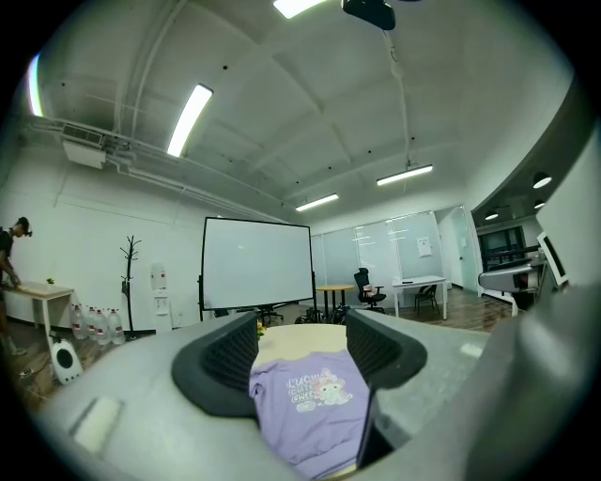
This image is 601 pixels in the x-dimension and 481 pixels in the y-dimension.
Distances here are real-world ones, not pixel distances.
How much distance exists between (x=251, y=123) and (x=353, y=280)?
440.8 cm

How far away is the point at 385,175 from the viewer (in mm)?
3443

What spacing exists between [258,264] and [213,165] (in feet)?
10.063

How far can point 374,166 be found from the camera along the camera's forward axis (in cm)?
317.4

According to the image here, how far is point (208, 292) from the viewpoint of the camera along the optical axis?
3.694 ft

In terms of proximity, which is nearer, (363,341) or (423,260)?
(363,341)

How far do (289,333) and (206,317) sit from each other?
268.7 cm

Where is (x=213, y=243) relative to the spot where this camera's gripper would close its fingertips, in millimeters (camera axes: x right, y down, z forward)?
(-856, -48, 1121)

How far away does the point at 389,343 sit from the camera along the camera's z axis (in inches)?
1.98

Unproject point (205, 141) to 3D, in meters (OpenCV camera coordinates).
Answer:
(-1.955, -2.057, 2.160)

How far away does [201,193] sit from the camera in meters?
2.396

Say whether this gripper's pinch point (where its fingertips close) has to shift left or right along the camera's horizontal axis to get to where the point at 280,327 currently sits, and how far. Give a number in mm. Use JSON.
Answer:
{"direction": "left", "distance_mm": 172}

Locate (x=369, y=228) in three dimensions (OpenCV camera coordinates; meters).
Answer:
(1.918, -0.412, 3.810)

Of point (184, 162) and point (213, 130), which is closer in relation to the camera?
point (213, 130)

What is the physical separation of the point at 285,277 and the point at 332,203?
3707mm

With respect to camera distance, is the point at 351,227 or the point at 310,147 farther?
the point at 351,227

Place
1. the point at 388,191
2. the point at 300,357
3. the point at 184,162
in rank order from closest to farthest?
the point at 300,357 → the point at 184,162 → the point at 388,191

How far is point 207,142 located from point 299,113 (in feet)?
6.242

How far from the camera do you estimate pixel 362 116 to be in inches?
78.26

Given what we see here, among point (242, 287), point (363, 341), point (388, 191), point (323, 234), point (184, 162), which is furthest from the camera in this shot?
point (323, 234)

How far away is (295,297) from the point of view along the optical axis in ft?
5.011

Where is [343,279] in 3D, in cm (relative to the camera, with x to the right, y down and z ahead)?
(120.8, 107.1, 402.1)

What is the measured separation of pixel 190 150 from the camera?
224.4cm

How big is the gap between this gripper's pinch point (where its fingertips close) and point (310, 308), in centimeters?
255.2

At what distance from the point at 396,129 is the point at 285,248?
3.252m

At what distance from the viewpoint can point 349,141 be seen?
2.588 m

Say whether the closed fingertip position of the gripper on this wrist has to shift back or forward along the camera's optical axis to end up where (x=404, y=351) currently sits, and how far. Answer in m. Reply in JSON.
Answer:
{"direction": "back", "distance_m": 0.069}
